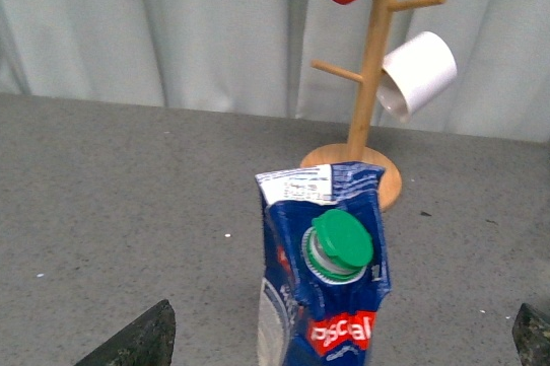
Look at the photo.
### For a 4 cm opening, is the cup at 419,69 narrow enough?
no

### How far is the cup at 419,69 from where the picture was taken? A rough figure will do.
The distance from the camera to the cup at 419,69 is 40 cm.

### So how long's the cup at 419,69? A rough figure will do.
Taking its longest dimension, the cup at 419,69 measures about 9 cm.

